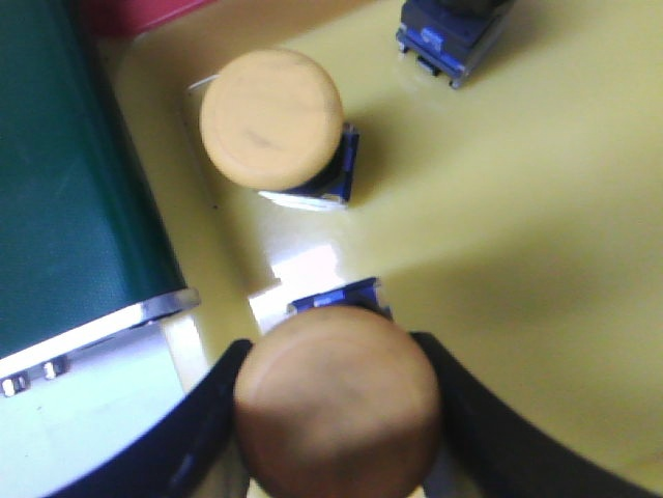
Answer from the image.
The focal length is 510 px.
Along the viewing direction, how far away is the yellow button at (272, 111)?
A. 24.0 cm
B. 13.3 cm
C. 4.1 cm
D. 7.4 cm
B. 13.3 cm
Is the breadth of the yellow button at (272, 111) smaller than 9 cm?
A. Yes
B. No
A. Yes
